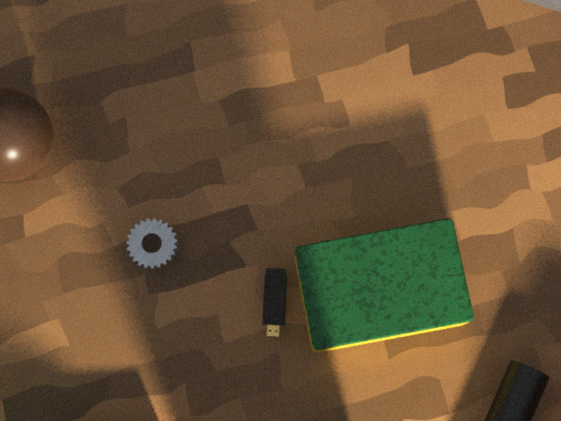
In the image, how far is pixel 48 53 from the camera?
692 mm

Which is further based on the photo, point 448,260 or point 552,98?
point 552,98

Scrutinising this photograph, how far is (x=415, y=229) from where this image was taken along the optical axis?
0.64 meters

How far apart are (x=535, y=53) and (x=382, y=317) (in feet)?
0.66

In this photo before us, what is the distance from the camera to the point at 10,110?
2.066ft

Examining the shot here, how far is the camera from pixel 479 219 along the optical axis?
671mm

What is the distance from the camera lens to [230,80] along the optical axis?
68.8 centimetres

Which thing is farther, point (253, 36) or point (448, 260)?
point (253, 36)

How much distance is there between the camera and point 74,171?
0.68 metres

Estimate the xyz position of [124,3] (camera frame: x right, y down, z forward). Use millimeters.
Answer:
(-101, -133, 698)

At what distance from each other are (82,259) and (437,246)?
21.7 centimetres

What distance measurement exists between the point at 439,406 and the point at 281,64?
234 mm

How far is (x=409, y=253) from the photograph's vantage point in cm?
63.3

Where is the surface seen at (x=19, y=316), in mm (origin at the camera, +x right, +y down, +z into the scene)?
(-159, 64, 662)

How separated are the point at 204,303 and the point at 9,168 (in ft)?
0.47

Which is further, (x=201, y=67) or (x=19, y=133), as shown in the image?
(x=201, y=67)

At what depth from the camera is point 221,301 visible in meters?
0.66
